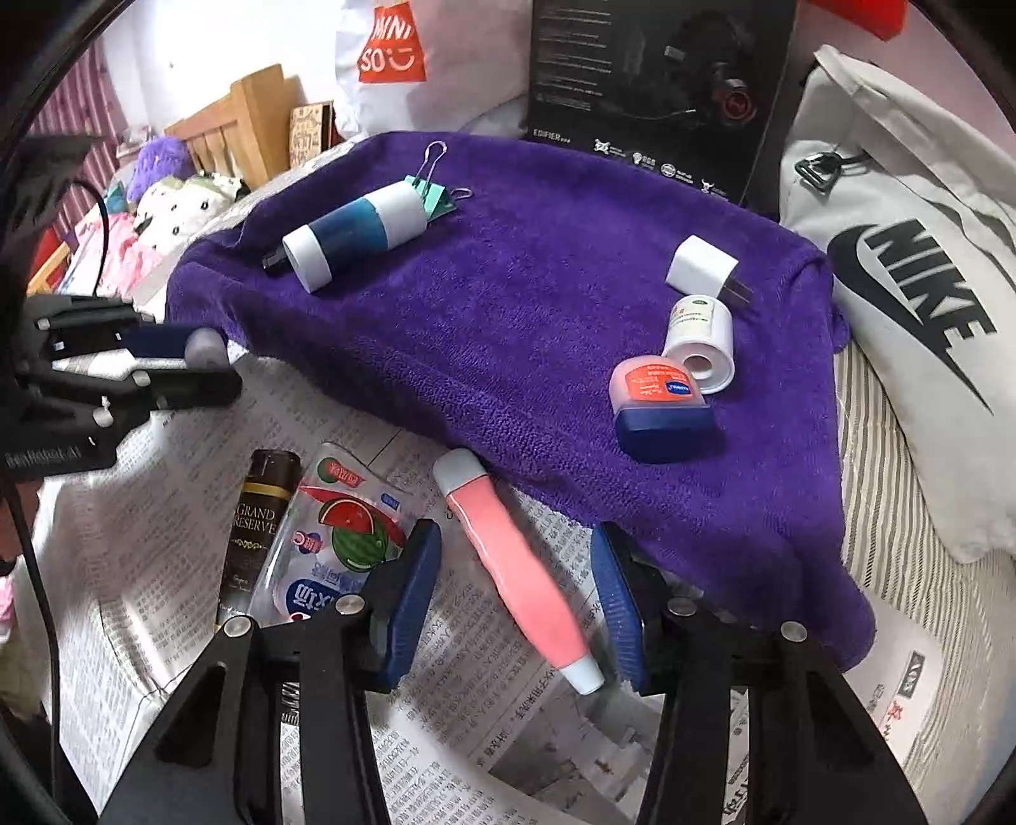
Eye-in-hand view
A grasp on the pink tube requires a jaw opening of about 1.5 cm.
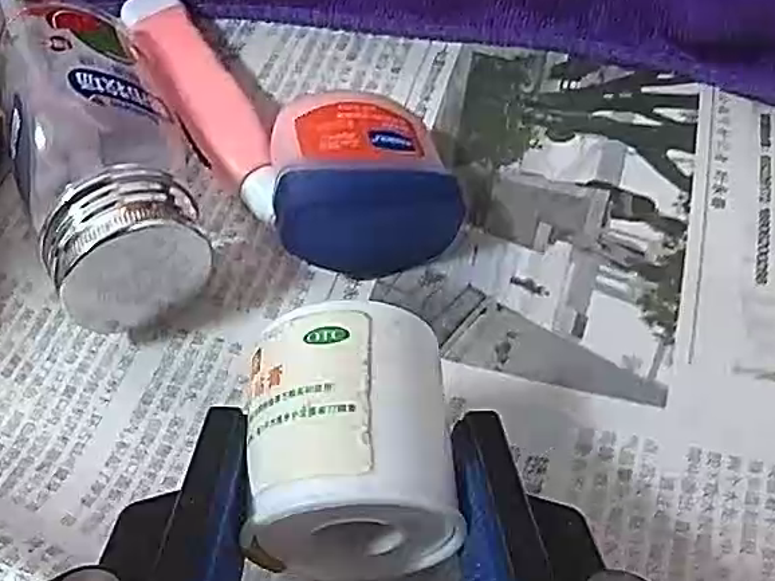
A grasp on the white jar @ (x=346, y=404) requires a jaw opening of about 2.6 cm.
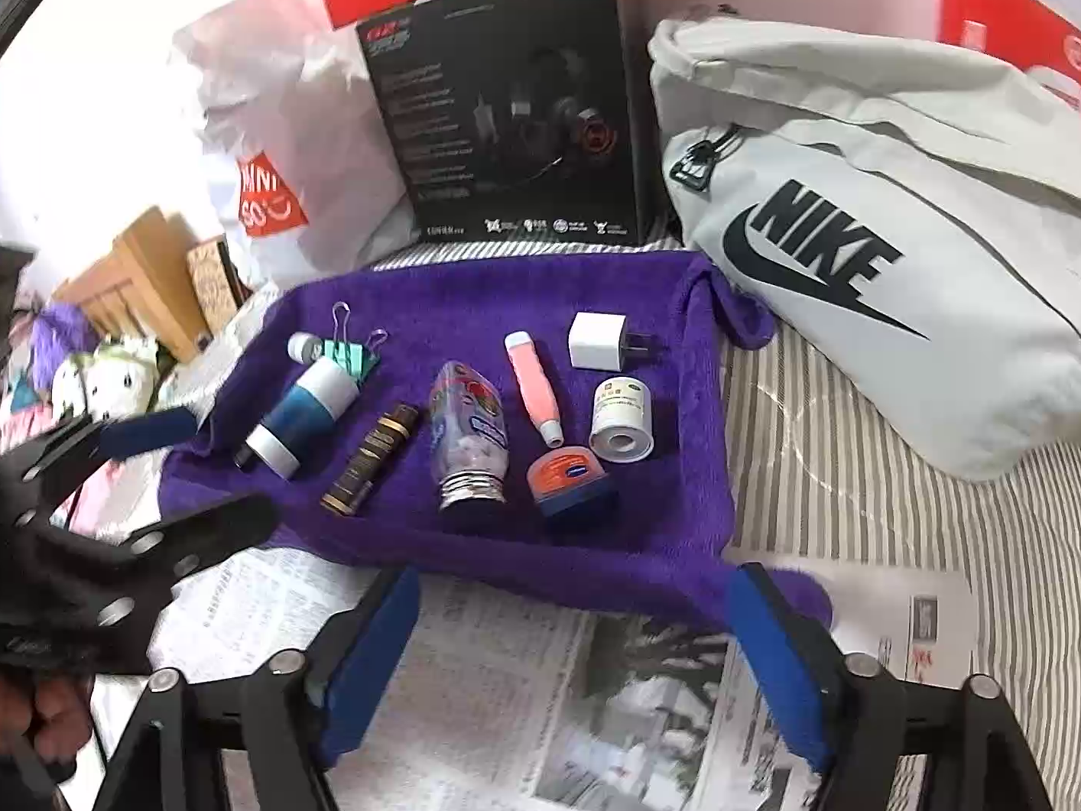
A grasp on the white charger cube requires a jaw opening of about 2.9 cm.
